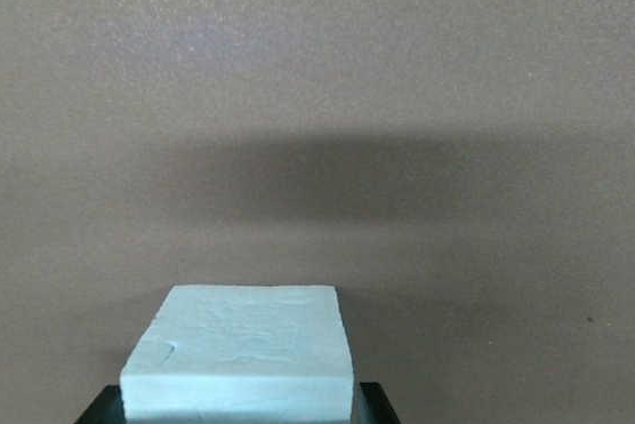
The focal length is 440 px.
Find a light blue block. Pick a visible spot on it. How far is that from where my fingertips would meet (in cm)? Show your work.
Where the fingertips would meet: at (245, 416), depth ~ 16.4 cm
Light blue block: at (238, 376), depth ~ 11.1 cm
Forward = object depth - fingertip depth = 11.1 - 16.4 = -5.3 cm
Right of the fingertips ~ 0.2 cm
Down from the fingertips ~ -3.0 cm
Total distance = sqrt(forward**2 + right**2 + down**2) = sqrt((-5.3)**2 + 0.2**2 + (-3.0)**2) = 6.1 cm
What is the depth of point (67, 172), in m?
0.155
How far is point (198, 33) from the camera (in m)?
0.138
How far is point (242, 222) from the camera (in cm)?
15.8
